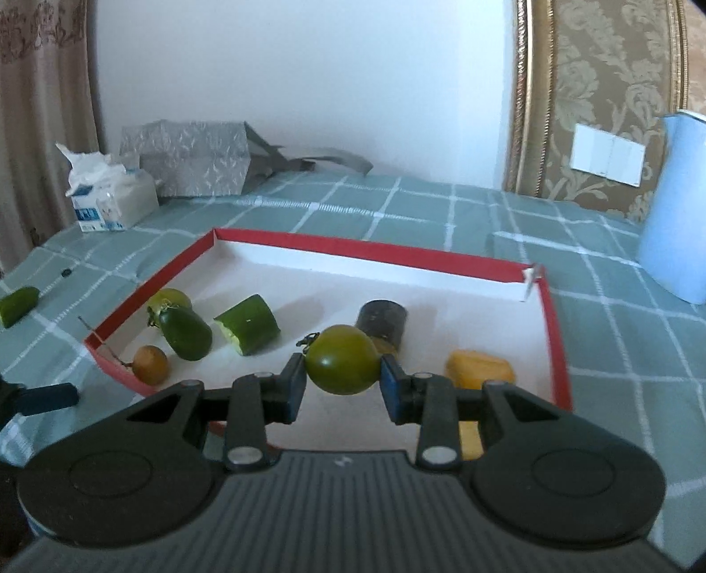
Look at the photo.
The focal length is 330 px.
How far is the shallow red cardboard box @ (558, 336) away from the round green tomato @ (342, 359)?
(A) 266 millimeters (B) 148 millimeters
Answer: B
What is the depth value of the surface at (194, 20)?
(A) 73 millimeters (B) 571 millimeters (C) 144 millimeters (D) 287 millimeters
Answer: B
what depth is the shallow red cardboard box @ (558, 336) at
(A) 120 millimeters (B) 77 millimeters (C) 185 millimeters
Answer: C
